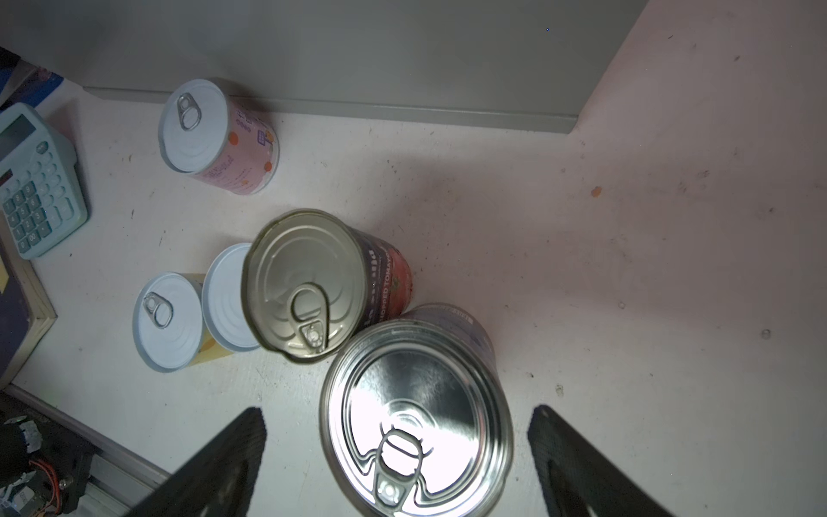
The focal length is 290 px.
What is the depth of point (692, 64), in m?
0.20
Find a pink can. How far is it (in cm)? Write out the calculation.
Position in the image: (219, 146)
Edges: (203, 181), (233, 101)
Apparent size = √((233 − 203)² + (181 − 101)²) = 85 px
True size ≈ 6.6 cm
Distance = focal length × true size ÷ apparent size = 290 × 6.6 ÷ 85 = 22.5 cm
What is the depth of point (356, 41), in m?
0.17
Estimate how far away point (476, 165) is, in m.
0.23
